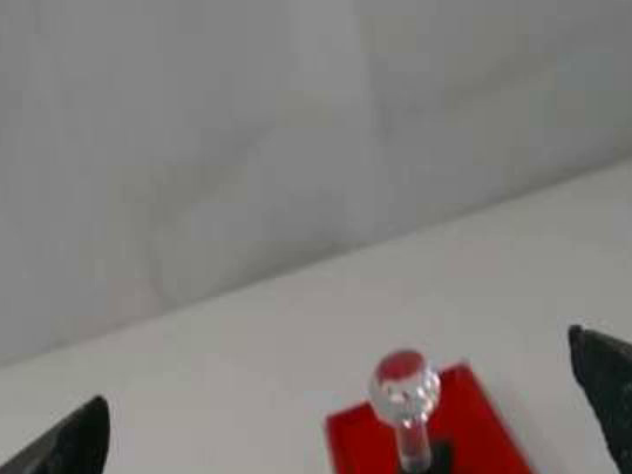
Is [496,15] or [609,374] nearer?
[609,374]

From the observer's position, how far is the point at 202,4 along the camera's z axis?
1.436 feet

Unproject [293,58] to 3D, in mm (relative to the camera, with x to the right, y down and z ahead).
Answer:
(-18, -103, 450)

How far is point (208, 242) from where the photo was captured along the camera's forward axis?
49.5 cm

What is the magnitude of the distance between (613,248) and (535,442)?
16.6cm

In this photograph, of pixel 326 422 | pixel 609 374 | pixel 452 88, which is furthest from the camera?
pixel 452 88

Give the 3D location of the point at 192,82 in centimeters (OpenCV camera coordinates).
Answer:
(-9.8, -9.1, 45.5)

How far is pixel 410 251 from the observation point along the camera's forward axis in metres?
0.480

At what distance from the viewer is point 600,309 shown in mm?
365

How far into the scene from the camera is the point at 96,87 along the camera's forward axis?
454 mm

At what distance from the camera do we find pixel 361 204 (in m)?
0.486

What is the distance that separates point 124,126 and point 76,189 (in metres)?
0.061

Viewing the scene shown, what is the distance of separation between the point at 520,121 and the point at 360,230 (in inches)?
5.68

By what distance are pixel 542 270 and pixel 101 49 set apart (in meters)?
0.355

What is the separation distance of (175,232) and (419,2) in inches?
9.56

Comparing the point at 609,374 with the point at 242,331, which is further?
the point at 242,331

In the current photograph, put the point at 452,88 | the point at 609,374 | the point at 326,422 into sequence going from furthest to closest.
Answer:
1. the point at 452,88
2. the point at 326,422
3. the point at 609,374

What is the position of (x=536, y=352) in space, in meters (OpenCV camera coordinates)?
(0.135, 0.054, 0.349)

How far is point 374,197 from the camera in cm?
48.4

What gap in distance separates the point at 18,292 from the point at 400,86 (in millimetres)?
361

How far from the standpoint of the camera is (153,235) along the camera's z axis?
0.492 m

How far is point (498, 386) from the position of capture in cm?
33.6

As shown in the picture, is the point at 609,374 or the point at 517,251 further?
the point at 517,251
